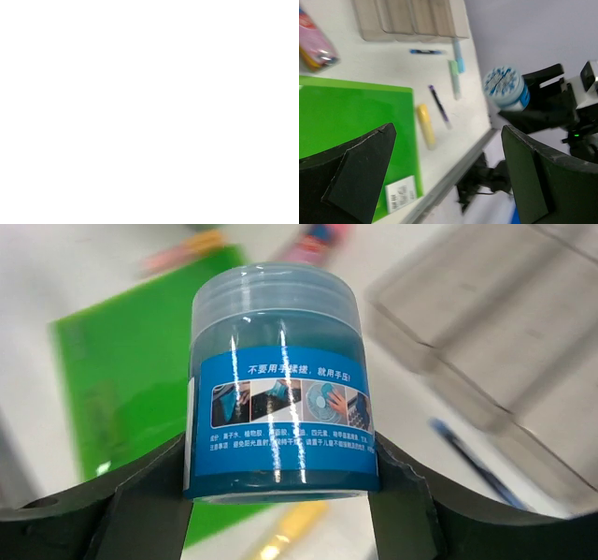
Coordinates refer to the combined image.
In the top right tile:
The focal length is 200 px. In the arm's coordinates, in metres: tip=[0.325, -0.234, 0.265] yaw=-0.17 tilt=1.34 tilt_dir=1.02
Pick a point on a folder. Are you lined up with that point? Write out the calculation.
Folder: pixel (349, 114)
Where the gripper would land if it went straight down: (311, 139)
Offset right in the picture: about 0.048 m
Offset up in the picture: about 0.046 m
Picture right, in the arm's axes = (cos(yaw), sin(yaw)) = (cos(-0.17), sin(-0.17)) = (0.986, -0.169)
Picture up, in the arm's axes = (-sin(yaw), cos(yaw)) = (0.169, 0.986)
Move = offset right * picture right + offset up * picture up = 0.048 * (0.986, -0.169) + 0.046 * (0.169, 0.986) = (0.055, 0.037) m
New position = tip + move = (0.325, -0.234) + (0.055, 0.037) = (0.380, -0.197) m
Length of the move = sqrt(0.055^2 + 0.037^2) = 0.066 m
Lined up (within 0.02 m)? 0.066 >= 0.02, so no
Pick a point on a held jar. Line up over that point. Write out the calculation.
Held jar: pixel (506, 87)
Where the gripper would land if it went straight down: (311, 139)
Offset right in the picture: about 0.151 m
Offset up in the picture: about 0.079 m
Picture right, in the arm's axes = (cos(yaw), sin(yaw)) = (cos(-0.17), sin(-0.17)) = (0.986, -0.169)
Picture up, in the arm's axes = (-sin(yaw), cos(yaw)) = (0.169, 0.986)
Move = offset right * picture right + offset up * picture up = 0.151 * (0.986, -0.169) + 0.079 * (0.169, 0.986) = (0.162, 0.052) m
New position = tip + move = (0.325, -0.234) + (0.162, 0.052) = (0.487, -0.182) m
Length of the move = sqrt(0.162^2 + 0.052^2) = 0.170 m
Lined up to begin with (within 0.02 m)? 0.170 >= 0.02, so no
